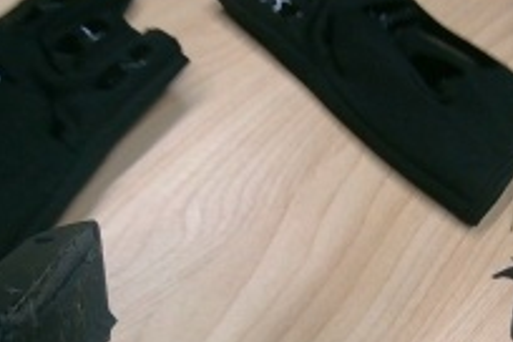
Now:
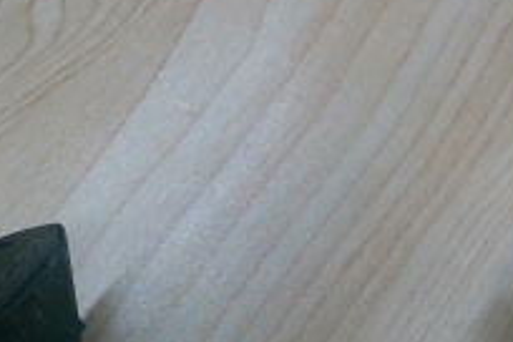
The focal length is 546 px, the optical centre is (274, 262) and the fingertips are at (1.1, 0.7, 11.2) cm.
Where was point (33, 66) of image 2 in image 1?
[187, 252]
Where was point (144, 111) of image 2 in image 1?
[248, 291]
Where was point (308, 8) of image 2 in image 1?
[339, 238]
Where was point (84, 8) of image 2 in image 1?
[215, 218]
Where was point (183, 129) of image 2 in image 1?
[268, 305]
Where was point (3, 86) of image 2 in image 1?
[169, 263]
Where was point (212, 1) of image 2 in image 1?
[286, 224]
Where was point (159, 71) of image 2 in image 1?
[256, 266]
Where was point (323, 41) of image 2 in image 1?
[346, 260]
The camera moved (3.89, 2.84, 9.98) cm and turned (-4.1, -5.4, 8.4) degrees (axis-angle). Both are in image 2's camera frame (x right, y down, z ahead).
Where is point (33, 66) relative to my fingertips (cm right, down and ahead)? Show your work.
In image 1: (187, 252)
Lens distortion: small
Without the rotation = (187, 252) rotated by (4.1, 5.4, -8.4) degrees = (235, 222)
Parallax in x = 235 - 33 = 202 px
Pixels from centre = 235 - 274 = -39 px
Depth = (focal length * move right - pixels from centre * move ahead) / parallax = (546 * 3.89 - (-39) * 9.98) / 202 = (2123.94 - (-389.22)) / 202 = 2513.16 / 202 = 12.4 cm
Right of the camera = (x - centre x) * depth / focal length = (33 - 274) * 12.4 / 546 = -5.5 cm
Down from the camera = (y - centre y) * depth / focal length = (66 - 262) * 12.4 / 546 = -4.5 cm
From the fingertips = (right, down, depth) - fingertips = (-5.5, -4.5, 12.4) - (1.1, 0.7, 11.2) = (-6.6, -5.2, 1.2) cm
Between the fingers? no
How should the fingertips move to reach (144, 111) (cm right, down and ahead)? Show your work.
In image 1: (248, 291)
Lens distortion: small
Without the rotation = (248, 291) rotated by (4.1, 5.4, -8.4) degrees = (301, 252)
Parallax in x = 301 - 144 = 157 px
Pixels from centre = 301 - 274 = 27 px
Depth = (focal length * move right - pixels from centre * move ahead) / parallax = (546 * 3.89 - 27 * 9.98) / 157 = (2123.94 - 269.46) / 157 = 1854.48 / 157 = 11.8 cm
Right of the camera = (x - centre x) * depth / focal length = (144 - 274) * 11.8 / 546 = -2.8 cm
Down from the camera = (y - centre y) * depth / focal length = (111 - 262) * 11.8 / 546 = -3.3 cm
From the fingertips = (right, down, depth) - fingertips = (-2.8, -3.3, 11.8) - (1.1, 0.7, 11.2) = (-3.9, -4.0, 0.6) cm
Between the fingers? no
